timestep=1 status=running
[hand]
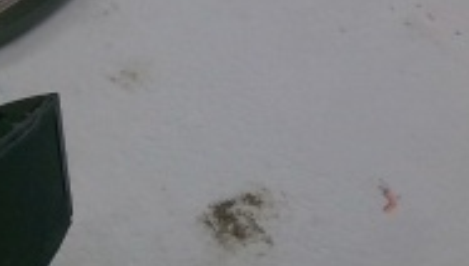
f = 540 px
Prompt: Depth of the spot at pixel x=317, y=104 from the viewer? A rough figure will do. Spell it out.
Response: Twenty-two centimetres

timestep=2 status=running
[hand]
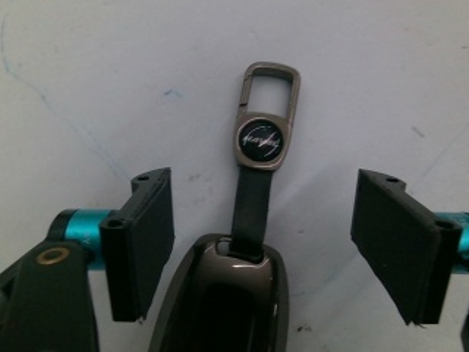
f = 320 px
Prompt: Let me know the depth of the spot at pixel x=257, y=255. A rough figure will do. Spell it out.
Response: Ten centimetres

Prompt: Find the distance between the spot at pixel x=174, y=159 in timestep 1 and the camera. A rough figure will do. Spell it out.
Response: Nineteen centimetres

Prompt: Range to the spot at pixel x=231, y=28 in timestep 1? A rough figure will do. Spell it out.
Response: Twenty-four centimetres

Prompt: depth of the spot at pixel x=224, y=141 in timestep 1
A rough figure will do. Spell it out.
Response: Twenty centimetres

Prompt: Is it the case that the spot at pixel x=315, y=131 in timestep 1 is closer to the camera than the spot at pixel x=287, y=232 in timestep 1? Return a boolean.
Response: False

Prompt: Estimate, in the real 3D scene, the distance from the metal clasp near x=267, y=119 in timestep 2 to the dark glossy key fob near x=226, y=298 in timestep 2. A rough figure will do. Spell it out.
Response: Six centimetres

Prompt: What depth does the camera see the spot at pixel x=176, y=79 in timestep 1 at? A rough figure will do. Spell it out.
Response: Twenty-two centimetres

